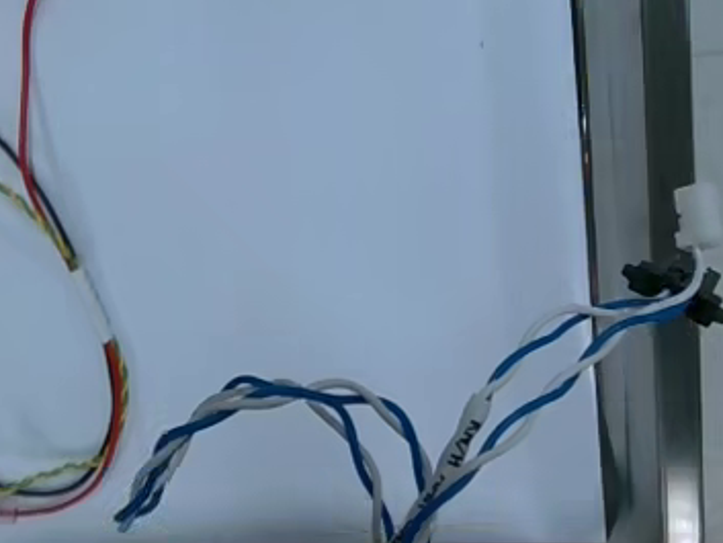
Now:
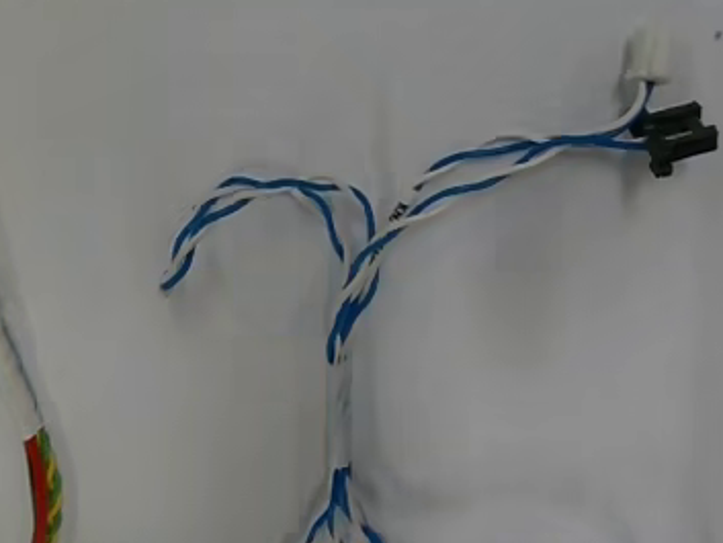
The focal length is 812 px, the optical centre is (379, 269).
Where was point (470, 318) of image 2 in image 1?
[366, 230]
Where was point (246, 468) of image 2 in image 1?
[244, 343]
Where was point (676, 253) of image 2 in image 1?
[478, 177]
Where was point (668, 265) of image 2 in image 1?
[474, 184]
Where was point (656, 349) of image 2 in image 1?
[476, 235]
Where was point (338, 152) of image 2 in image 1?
[280, 141]
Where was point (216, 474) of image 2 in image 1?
[225, 350]
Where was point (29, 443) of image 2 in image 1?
[107, 345]
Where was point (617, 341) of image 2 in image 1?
[453, 233]
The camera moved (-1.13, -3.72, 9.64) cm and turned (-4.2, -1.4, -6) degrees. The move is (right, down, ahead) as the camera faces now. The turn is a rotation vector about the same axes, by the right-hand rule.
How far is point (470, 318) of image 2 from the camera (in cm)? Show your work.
In image 1: (366, 230)
Lens distortion: small
Corrected for the turn = (366, 230) rotated by (4.2, 1.4, 6) degrees = (393, 170)
Shift in y = 170 − 318 = -148 px
Pixels from centre = 170 − 269 = -99 px
Depth = (focal length × move down − pixels from centre × move ahead) ÷ shift = (812 × (-3.72) − (-99) × 9.64) ÷ (-148) = (-3020.64 − (-954.36)) ÷ (-148) = -2066.28 ÷ (-148) = 14.0 cm
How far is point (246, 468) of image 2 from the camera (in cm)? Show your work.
In image 1: (244, 343)
Lens distortion: small
Corrected for the turn = (244, 343) rotated by (4.2, 1.4, 6) degrees = (261, 270)
Shift in y = 270 − 468 = -198 px
Pixels from centre = 270 − 269 = 1 px
Depth = (focal length × move down − pixels from centre × move ahead) ÷ shift = (812 × (-3.72) − 1 × 9.64) ÷ (-198) = (-3020.64 − 9.64) ÷ (-198) = -3030.28 ÷ (-198) = 15.3 cm
